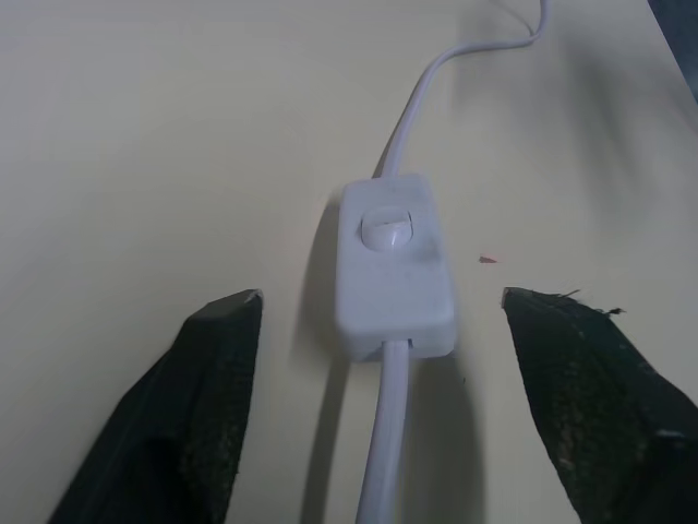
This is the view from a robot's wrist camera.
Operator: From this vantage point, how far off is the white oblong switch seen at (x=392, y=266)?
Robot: 0.098m.
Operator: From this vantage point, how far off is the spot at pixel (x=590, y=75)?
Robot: 0.253m.
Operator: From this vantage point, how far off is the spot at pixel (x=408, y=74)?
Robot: 0.190m.
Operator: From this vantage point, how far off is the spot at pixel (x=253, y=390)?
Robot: 0.097m.
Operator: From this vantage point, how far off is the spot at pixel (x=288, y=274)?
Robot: 0.119m.
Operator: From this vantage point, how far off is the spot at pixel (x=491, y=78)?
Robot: 0.214m.
